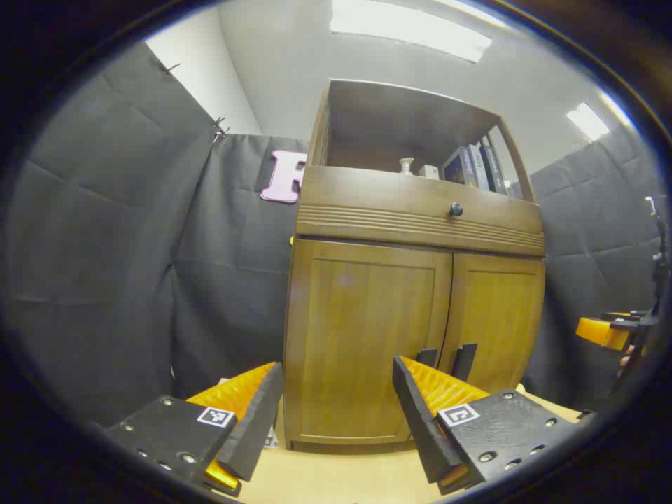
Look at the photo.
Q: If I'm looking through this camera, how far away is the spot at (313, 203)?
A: 0.398 m.
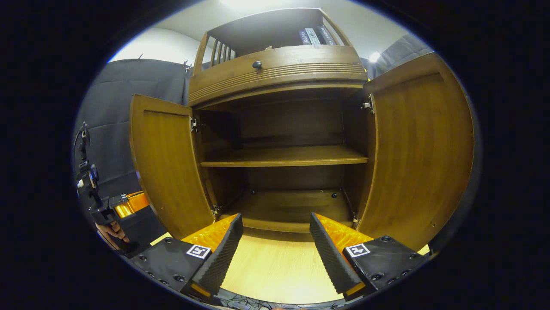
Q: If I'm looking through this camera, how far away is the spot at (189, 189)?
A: 0.383 m.
